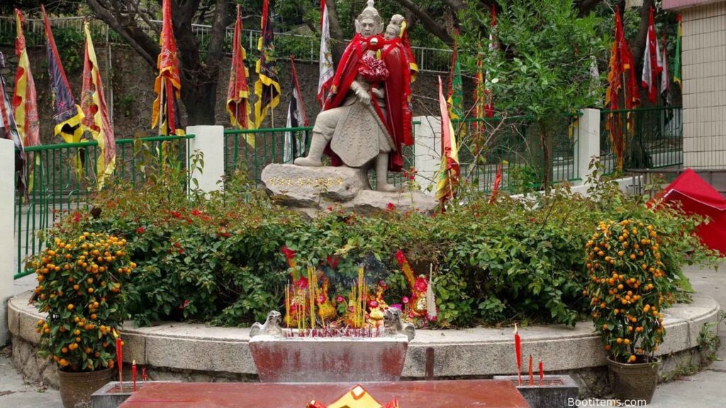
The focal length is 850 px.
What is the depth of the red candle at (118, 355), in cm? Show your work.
Opposite edges: (115, 329), (121, 388)
Real span: about 31.5 cm
Span in the image = sqrt((121 - 115)^2 + (388 - 329)^2) = 59 px
Distance = focal length * real span / span in the image = 850 * 31.5 / 59 = 453.8 cm
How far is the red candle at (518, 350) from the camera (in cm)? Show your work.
Opposite edges: (516, 323), (519, 384)
Real span: about 31.1 cm
Span in the image = sqrt((519 - 516)^2 + (384 - 323)^2) = 61 px
Distance = focal length * real span / span in the image = 850 * 31.1 / 61 = 433.4 cm
